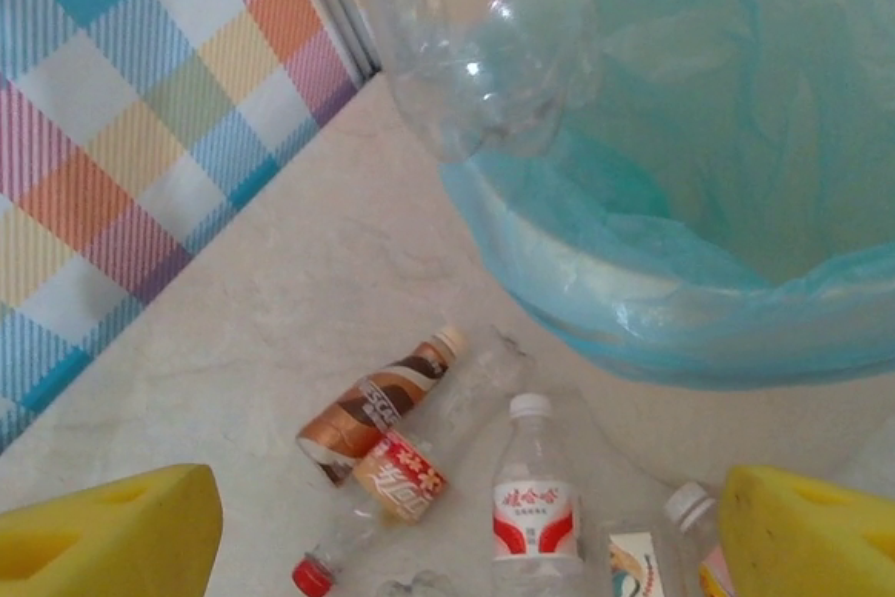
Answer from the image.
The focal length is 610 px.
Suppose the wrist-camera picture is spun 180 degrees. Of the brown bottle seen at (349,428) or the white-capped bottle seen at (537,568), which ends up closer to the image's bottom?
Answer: the brown bottle
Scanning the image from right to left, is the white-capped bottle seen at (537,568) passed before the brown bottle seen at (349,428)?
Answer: yes
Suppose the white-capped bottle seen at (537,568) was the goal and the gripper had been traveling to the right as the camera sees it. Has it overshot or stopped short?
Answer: stopped short
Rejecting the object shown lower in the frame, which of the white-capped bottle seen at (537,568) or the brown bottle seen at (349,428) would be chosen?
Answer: the brown bottle
